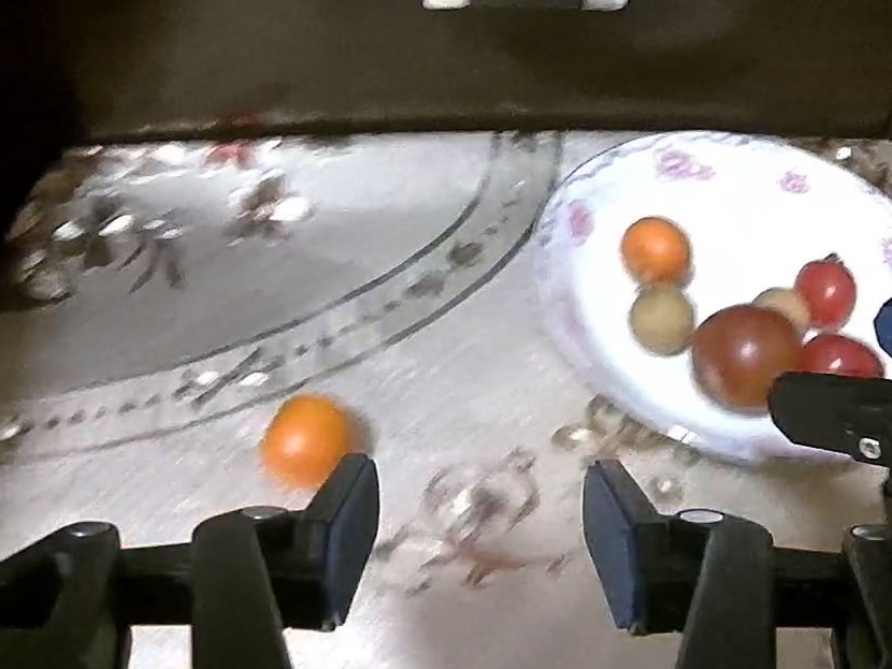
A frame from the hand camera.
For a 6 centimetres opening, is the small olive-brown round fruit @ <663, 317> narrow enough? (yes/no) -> Yes.
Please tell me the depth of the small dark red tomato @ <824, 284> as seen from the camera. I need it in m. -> 0.305 metres.
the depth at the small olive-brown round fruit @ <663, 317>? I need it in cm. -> 29.4 centimetres.
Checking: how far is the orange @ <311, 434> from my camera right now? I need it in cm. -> 25.1 centimetres.
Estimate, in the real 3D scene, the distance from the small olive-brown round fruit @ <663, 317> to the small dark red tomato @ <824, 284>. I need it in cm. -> 7.4 centimetres.
